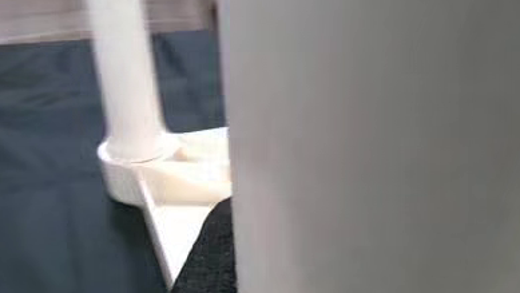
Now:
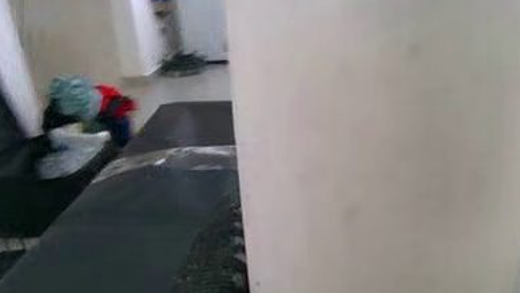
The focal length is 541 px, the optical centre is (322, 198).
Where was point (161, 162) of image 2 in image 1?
out of view
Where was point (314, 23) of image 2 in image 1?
out of view
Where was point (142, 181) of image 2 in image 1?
out of view
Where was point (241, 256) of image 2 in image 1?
on the gripper
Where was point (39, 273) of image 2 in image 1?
out of view
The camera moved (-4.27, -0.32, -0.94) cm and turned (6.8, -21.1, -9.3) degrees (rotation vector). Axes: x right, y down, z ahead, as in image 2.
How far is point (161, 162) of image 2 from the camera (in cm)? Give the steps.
In image 1: out of view, so can't triangulate
Depth by eye ≈ 58.1 cm
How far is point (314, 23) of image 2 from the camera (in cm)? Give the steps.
In image 1: out of view, so can't triangulate
Depth by eye ≈ 5.2 cm
